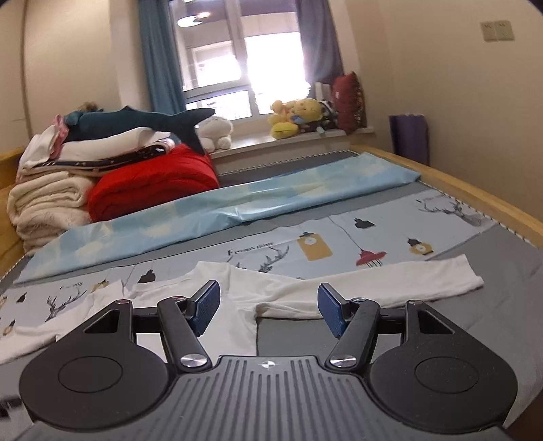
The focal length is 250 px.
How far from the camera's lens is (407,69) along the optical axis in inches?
43.74

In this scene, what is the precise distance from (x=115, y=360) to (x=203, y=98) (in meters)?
2.397

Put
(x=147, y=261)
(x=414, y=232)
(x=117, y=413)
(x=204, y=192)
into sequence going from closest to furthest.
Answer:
(x=117, y=413) → (x=414, y=232) → (x=147, y=261) → (x=204, y=192)

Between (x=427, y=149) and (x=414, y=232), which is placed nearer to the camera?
(x=414, y=232)

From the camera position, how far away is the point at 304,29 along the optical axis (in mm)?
1629

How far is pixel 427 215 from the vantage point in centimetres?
63.6

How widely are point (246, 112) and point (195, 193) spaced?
153.1cm

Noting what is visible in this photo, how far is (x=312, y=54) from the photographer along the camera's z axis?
166.7 cm

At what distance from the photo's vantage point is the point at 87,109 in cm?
106.8

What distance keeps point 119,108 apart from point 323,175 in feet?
4.036

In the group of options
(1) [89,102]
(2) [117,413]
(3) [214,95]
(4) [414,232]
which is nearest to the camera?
(2) [117,413]

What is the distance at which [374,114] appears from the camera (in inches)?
54.15

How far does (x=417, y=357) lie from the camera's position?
53mm

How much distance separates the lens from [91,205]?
882mm

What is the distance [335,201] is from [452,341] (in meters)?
0.820

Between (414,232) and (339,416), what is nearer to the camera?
(339,416)

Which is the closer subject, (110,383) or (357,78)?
(110,383)

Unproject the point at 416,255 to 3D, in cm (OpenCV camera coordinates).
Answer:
(33.1, 6.0, 50.1)

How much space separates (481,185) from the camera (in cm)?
88.4

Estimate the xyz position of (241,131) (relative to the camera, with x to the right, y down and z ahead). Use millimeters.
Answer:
(-237, -839, 2079)

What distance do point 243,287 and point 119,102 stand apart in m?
1.374

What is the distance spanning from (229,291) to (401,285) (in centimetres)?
35.2

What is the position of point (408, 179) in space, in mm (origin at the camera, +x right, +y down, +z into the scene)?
(537, -188, 866)
